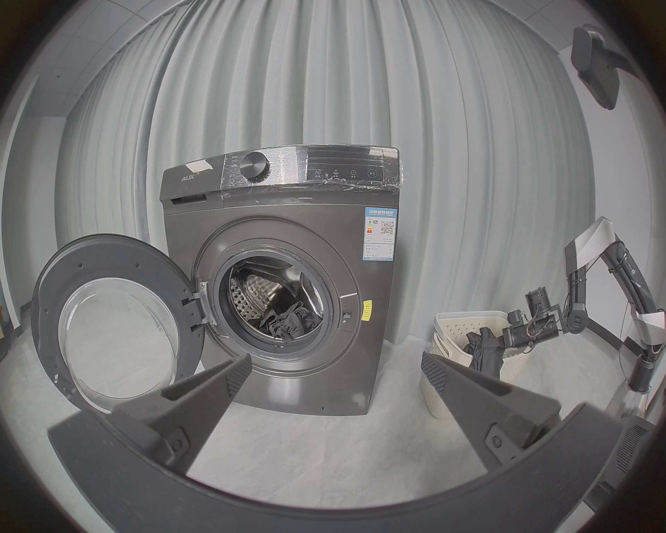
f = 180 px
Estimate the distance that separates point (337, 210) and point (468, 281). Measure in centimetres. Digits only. 88.6
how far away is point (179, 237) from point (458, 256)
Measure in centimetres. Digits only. 108.2
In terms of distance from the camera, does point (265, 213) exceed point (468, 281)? no
